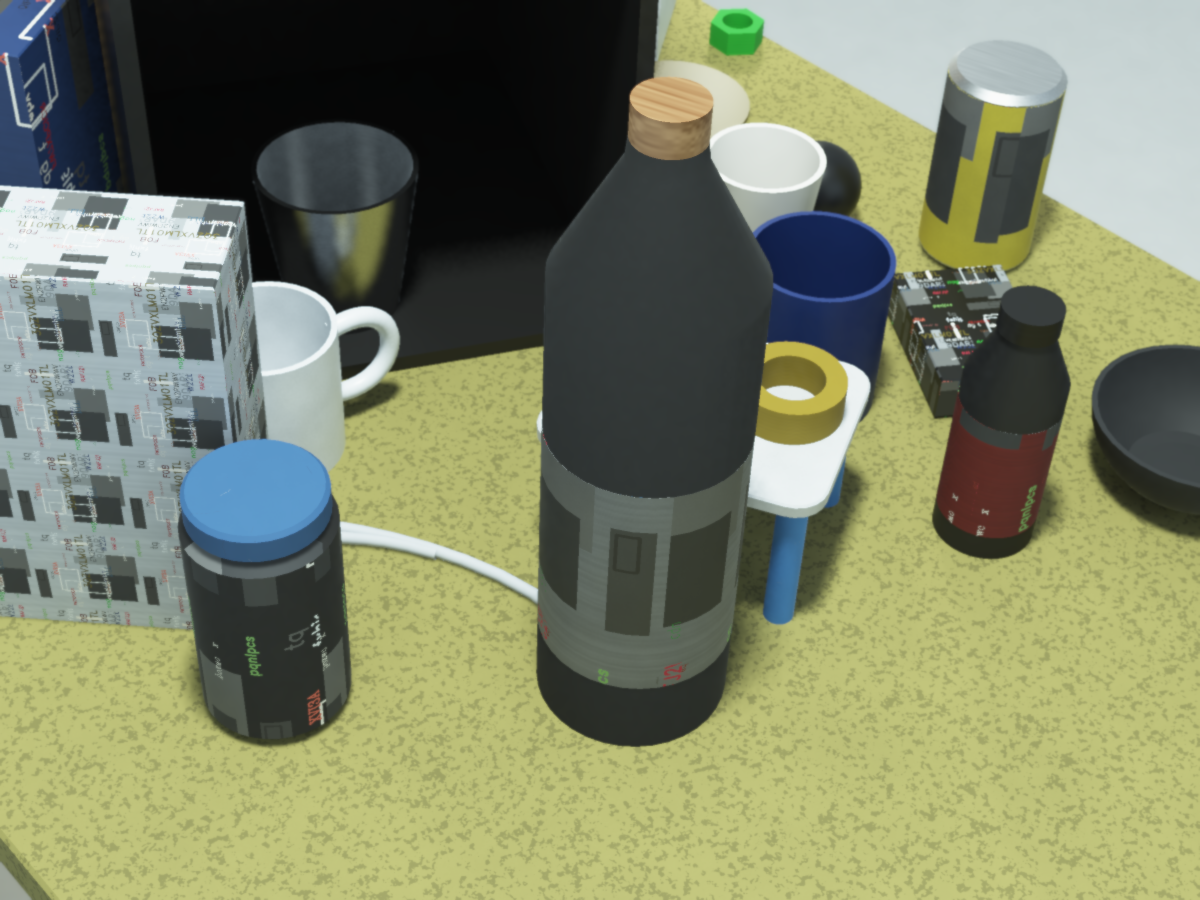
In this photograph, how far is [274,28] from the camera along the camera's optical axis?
4.058ft

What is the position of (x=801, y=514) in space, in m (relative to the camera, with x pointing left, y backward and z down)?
(-0.091, -0.884, 0.029)

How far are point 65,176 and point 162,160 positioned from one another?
17.4cm

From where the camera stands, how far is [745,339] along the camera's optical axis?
2.421ft

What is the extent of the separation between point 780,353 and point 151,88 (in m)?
0.515

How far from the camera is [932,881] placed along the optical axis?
2.729 ft

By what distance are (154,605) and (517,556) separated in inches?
6.92

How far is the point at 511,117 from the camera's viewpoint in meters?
1.234

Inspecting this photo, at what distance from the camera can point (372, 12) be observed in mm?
1250

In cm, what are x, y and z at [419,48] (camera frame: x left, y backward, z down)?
(11.8, -127.8, -26.2)

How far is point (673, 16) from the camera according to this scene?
53.19 inches

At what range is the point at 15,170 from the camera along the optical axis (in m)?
0.989

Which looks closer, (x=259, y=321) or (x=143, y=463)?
(x=143, y=463)

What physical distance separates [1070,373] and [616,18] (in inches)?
12.58

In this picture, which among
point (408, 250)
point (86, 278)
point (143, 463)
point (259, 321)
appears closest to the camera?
point (86, 278)

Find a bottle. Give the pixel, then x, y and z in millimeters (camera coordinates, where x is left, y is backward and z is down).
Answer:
[648,431], at (-19, -751, -7)

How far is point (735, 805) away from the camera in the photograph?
2.813 feet
